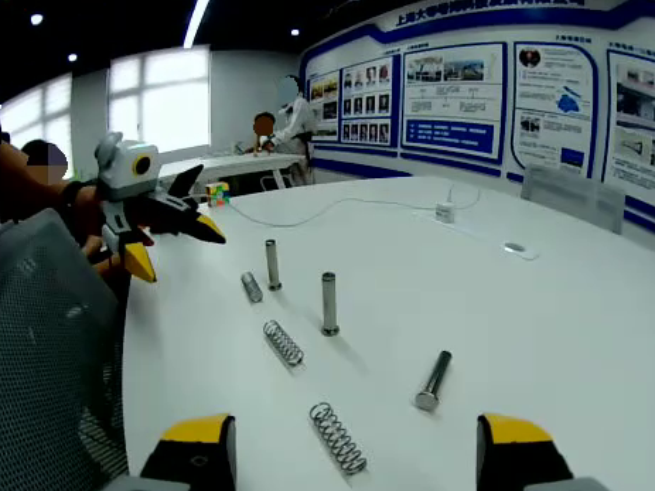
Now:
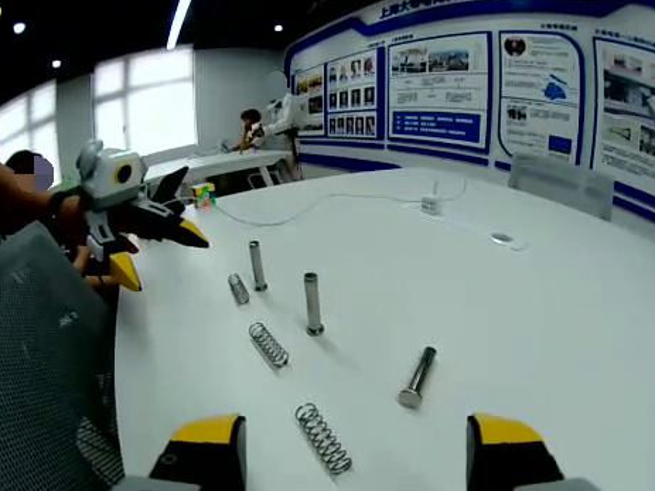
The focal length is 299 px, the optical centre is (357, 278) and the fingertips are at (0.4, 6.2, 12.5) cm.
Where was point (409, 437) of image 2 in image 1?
[423, 440]
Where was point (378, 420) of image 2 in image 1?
[393, 422]
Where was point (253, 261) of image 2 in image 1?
[269, 259]
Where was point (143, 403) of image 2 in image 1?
[150, 398]
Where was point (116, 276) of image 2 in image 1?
[130, 267]
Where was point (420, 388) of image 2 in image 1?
[437, 391]
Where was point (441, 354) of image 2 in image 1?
[455, 358]
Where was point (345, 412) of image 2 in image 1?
[360, 412]
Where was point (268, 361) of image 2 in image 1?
[282, 359]
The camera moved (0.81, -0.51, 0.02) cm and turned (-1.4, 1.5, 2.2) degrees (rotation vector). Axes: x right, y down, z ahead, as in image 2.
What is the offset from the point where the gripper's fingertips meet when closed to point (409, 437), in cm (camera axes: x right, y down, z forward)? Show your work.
In image 1: (423, 440)
Lens distortion: too large to triangulate
Estimated depth: about 17.4 cm
Right of the camera: about 3.4 cm
Down from the camera: about 10.5 cm
Offset = (right, down, depth) - fingertips = (3.4, 10.5, 17.4) - (0.4, 6.2, 12.5) = (3.0, 4.3, 4.9) cm
Between the fingers? no
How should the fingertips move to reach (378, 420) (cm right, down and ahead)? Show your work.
In image 1: (393, 422)
Lens distortion: too large to triangulate
Estimated depth: about 18.7 cm
Right of the camera: about 1.4 cm
Down from the camera: about 9.7 cm
Offset = (right, down, depth) - fingertips = (1.4, 9.7, 18.7) - (0.4, 6.2, 12.5) = (1.0, 3.5, 6.2) cm
Between the fingers? no
